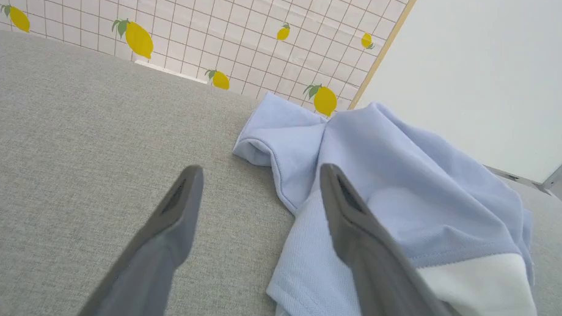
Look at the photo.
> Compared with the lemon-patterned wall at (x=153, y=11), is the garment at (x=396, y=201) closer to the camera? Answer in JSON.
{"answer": true}
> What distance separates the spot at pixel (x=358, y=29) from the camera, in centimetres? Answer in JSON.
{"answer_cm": 84.8}
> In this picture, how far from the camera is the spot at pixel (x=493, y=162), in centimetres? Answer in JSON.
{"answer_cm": 140.4}
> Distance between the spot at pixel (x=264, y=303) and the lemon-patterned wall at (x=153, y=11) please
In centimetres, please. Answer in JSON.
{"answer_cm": 83.7}
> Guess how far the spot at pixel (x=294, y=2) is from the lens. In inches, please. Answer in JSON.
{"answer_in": 31.1}
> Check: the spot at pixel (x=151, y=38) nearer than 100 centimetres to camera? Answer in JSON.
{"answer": true}
